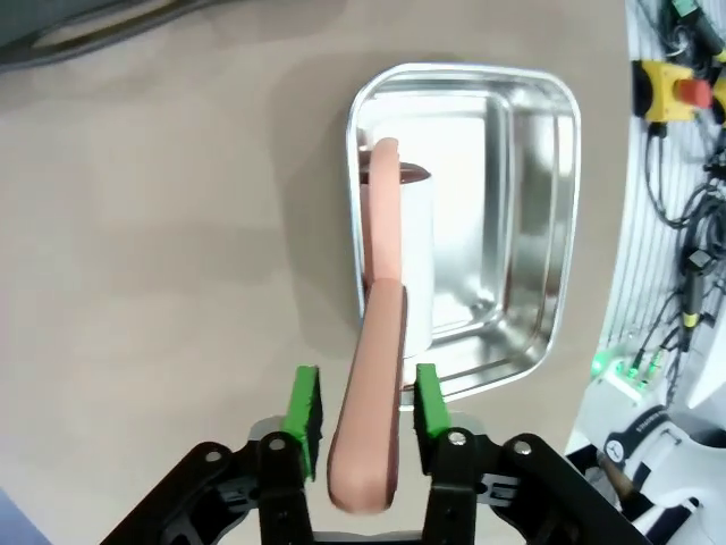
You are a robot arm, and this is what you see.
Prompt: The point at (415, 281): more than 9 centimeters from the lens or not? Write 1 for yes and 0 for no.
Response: 1

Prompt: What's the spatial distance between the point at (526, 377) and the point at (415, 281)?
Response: Approx. 19.6 centimeters.

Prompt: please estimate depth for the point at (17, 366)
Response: Approx. 21.1 centimeters.

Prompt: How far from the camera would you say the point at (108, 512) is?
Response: Approx. 28.1 centimeters.

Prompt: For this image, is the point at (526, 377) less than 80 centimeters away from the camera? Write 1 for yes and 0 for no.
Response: 1

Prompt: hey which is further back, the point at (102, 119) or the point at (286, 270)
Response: The point at (286, 270).

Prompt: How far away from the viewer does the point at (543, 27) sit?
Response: Approx. 21.8 centimeters.

